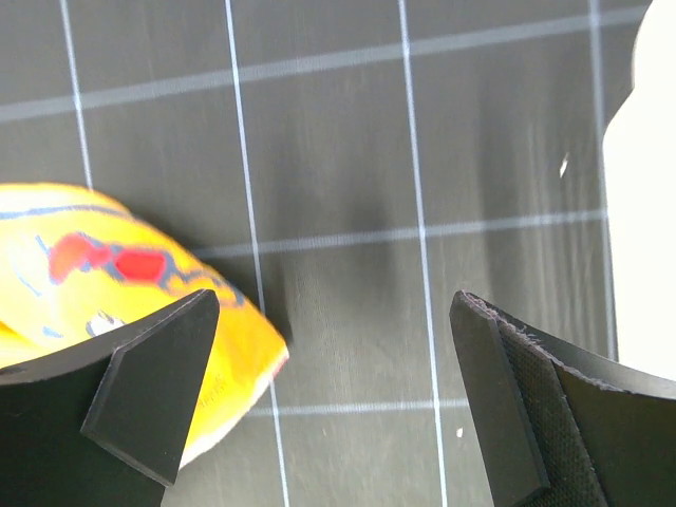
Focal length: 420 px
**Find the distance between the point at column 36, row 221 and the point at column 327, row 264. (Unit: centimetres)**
17.1 centimetres

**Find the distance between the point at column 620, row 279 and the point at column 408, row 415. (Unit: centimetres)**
15.0 centimetres

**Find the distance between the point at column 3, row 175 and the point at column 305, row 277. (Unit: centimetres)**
22.0 centimetres

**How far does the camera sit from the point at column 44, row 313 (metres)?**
0.231 metres

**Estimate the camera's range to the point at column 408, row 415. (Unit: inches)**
10.3 inches

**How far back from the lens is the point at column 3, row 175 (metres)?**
0.280 metres

